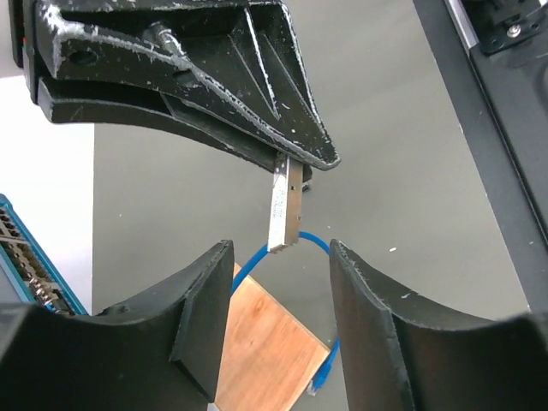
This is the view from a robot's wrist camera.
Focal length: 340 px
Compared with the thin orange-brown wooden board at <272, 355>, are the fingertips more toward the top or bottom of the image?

top

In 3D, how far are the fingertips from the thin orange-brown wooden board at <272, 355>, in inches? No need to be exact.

roughly 14 in

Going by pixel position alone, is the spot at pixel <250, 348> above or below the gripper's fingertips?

below

